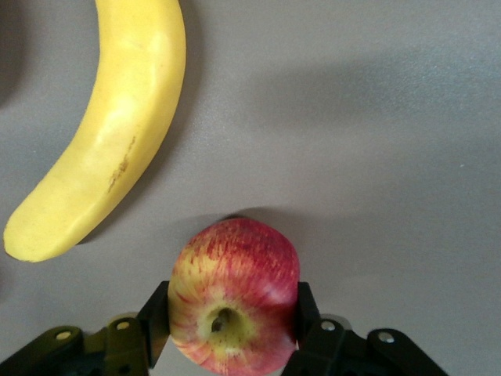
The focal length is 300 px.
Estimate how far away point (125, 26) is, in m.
0.130
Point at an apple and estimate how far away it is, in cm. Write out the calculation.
Pixel: (236, 277)
Endpoints: (168, 293), (296, 299)
Size in the image = sqrt((296 - 168)^2 + (299 - 293)^2) = 128 px
Physical size: about 5.8 cm
Depth = focal length * physical size / size in the image = 300 * 5.8 / 128 = 13.6 cm
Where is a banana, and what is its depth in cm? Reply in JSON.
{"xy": [124, 125], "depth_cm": 13.7}
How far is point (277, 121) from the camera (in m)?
0.167
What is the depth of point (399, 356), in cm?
9.5
